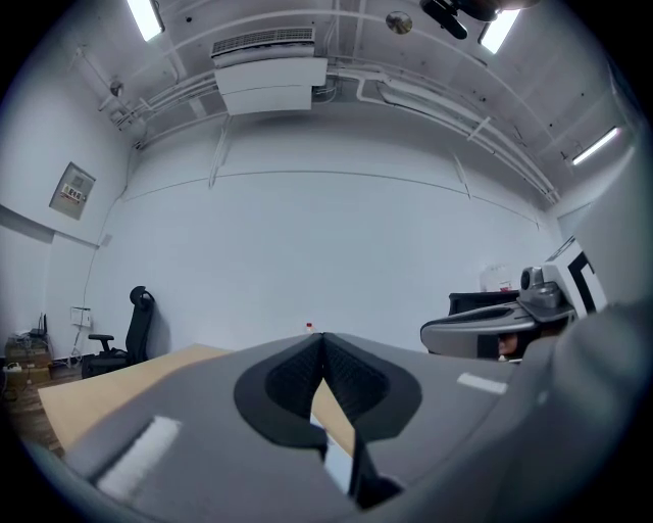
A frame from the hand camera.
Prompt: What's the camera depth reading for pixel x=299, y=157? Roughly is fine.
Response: around 49 in

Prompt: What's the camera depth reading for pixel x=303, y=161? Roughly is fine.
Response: around 48 in

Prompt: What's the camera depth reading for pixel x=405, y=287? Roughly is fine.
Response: around 41 in

